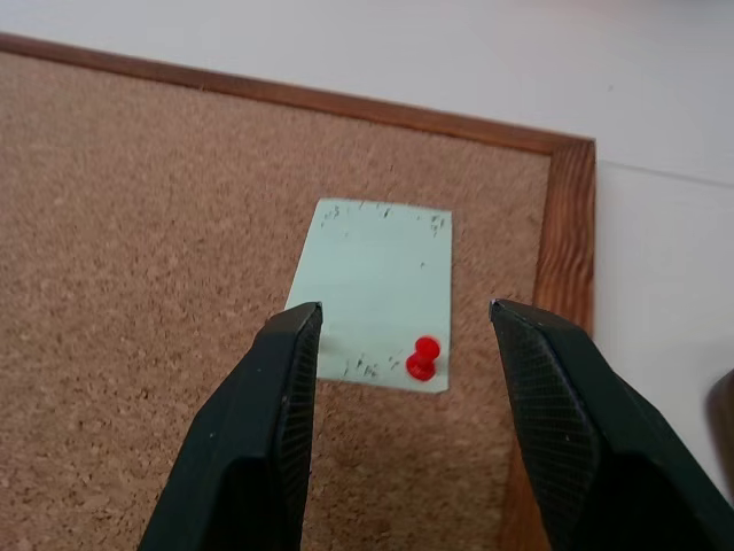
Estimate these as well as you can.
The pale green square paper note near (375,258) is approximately 5 cm in width.
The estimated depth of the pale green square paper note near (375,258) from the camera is 15 cm.
